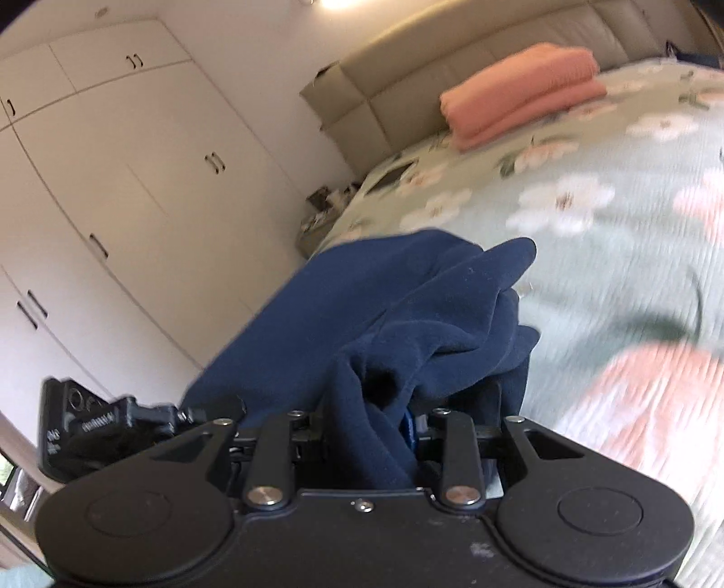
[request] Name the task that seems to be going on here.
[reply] Handling or folding fabric on a bed
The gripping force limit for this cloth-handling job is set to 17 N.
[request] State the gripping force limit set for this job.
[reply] The gripping force limit is 17 N.
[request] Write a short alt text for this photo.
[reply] Gripper holding cloth in a bedroom
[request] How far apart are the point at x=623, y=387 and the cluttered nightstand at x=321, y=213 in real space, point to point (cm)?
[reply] Close to 190.0 centimeters.
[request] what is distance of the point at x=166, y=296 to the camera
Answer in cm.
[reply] 126.6 centimeters from the camera.
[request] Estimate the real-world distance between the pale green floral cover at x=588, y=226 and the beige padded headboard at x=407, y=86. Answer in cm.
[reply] It comes to 139.9 centimeters.
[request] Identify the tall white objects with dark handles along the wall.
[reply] Wardrobe or cabinet doors
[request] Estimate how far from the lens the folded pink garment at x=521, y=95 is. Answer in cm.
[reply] 84.5 centimeters from the camera.
